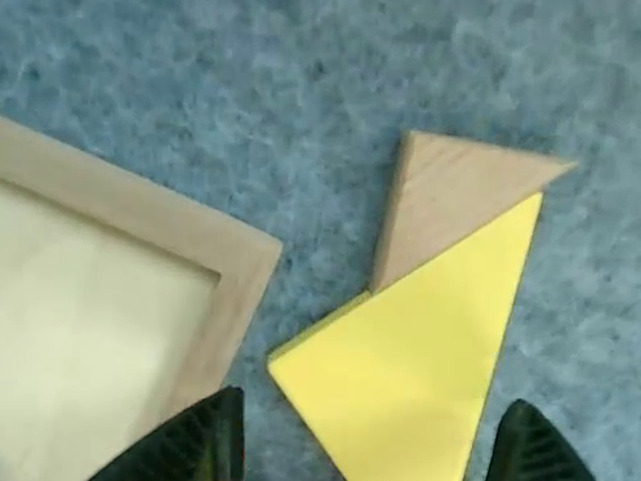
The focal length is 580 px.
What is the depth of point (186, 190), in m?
0.13
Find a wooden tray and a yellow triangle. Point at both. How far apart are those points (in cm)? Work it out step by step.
Wooden tray: at (49, 301), depth ≈ 13.2 cm
Yellow triangle: at (387, 379), depth ≈ 13.5 cm
Gap in the image plane ≈ 8.0 cm
Depth gap = 13.5 - 13.2 = 0.3 cm
Straight-line distance = sqrt(gap in the image plane^2 + depth gap^2) = sqrt(8.0^2 + 0.3^2) = 8.0 cm
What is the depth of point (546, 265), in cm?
13.6
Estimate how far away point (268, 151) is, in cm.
12.9
